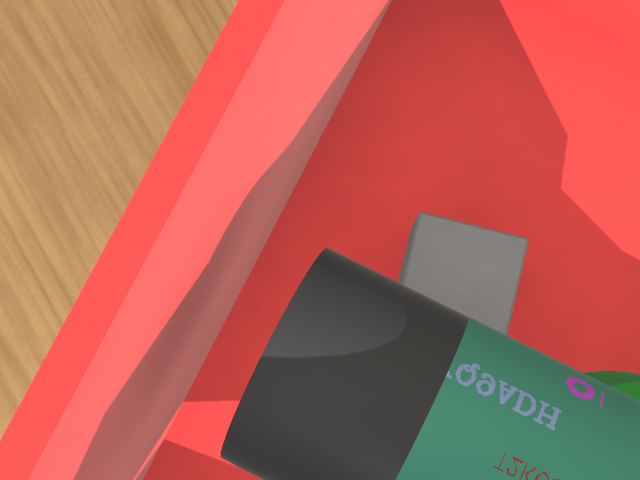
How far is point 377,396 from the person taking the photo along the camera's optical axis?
0.831ft

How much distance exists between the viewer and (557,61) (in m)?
0.389

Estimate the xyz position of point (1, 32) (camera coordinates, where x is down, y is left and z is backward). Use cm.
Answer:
(-7.3, 11.3, -39.3)

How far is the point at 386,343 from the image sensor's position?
0.258 meters

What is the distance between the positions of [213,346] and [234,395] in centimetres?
1.8

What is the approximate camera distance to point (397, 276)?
14.84 inches

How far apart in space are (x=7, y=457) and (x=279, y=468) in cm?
7.8

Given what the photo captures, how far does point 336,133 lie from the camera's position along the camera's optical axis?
38.5 centimetres

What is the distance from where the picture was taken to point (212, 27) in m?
0.394

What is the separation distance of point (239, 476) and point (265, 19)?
19.3 centimetres

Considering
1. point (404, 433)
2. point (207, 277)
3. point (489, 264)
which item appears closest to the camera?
point (404, 433)

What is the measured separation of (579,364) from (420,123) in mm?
98

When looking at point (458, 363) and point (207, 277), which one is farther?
point (207, 277)

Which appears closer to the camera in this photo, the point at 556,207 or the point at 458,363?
the point at 458,363

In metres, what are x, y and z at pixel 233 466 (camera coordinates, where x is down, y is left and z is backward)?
(0.075, 0.029, -0.367)

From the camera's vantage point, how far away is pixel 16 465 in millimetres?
203

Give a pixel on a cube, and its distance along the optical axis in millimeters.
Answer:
[465, 267], 342 millimeters

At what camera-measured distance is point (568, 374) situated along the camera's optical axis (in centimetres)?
26.9
